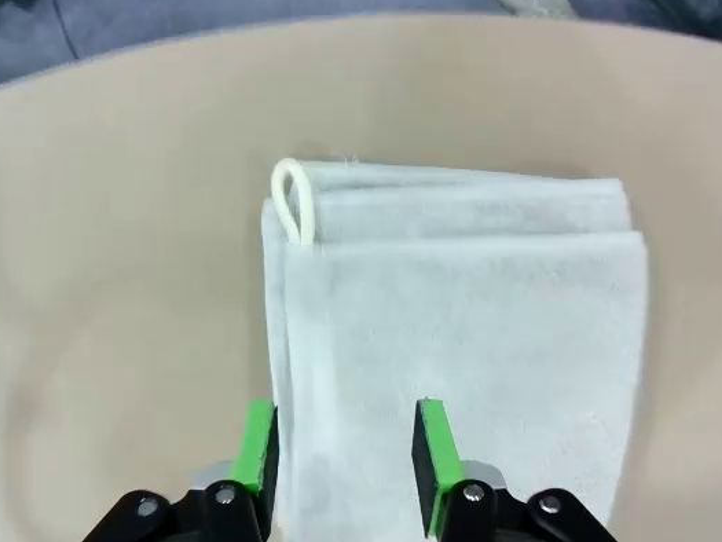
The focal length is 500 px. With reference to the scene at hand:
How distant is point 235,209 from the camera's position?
9.27 inches

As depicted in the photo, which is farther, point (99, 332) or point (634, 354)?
point (99, 332)

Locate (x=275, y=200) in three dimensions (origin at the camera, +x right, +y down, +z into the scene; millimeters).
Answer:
(-40, -34, 232)

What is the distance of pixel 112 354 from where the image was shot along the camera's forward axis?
0.245 metres

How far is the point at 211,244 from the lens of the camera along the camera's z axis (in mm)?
237

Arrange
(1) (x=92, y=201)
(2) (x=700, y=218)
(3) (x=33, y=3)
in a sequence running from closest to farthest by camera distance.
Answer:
(2) (x=700, y=218)
(1) (x=92, y=201)
(3) (x=33, y=3)

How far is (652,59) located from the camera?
0.216 meters

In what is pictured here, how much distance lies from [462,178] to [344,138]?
0.192ft

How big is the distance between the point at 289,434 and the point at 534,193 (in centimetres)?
16.3

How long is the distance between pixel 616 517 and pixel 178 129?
0.317 meters

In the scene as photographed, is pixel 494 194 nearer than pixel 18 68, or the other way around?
pixel 494 194

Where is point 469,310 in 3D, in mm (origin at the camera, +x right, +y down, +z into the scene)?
(50, 18, 224)

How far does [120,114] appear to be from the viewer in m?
0.238

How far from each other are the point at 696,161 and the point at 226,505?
26.2cm

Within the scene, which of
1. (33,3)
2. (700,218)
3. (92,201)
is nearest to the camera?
(700,218)

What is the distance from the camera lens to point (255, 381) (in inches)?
9.43

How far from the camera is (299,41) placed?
229 millimetres

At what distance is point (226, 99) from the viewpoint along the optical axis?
23.3cm

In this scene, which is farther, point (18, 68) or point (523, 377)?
point (18, 68)

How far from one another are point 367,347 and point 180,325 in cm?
9.6

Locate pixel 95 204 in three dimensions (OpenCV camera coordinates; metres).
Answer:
(-0.143, -0.037, 0.241)

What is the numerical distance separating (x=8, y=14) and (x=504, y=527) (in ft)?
6.015

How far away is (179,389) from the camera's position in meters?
0.243
